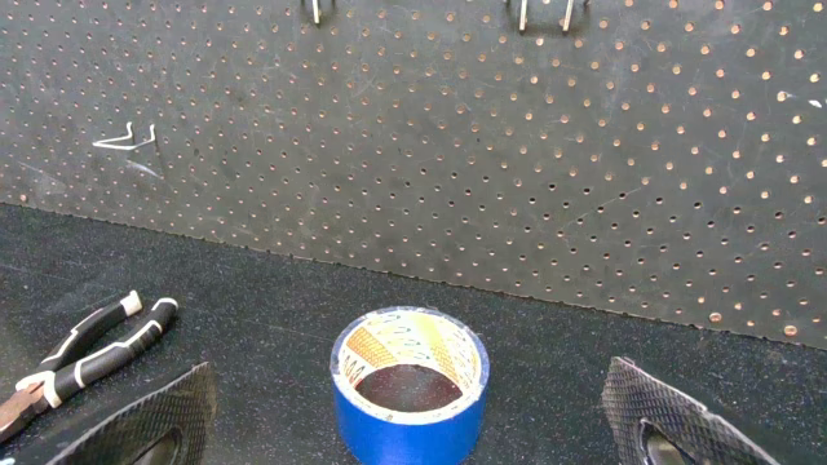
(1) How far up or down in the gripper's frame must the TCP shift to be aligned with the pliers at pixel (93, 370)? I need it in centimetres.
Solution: Down by 14 cm.
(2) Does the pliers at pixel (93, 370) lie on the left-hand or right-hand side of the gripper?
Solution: Left.
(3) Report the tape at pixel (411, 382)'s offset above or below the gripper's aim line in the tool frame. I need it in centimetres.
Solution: Down by 15 cm.
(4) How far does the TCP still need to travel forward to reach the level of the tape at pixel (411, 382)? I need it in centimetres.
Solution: 13 cm.
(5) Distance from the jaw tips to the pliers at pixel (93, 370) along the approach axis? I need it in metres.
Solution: 0.13 m.
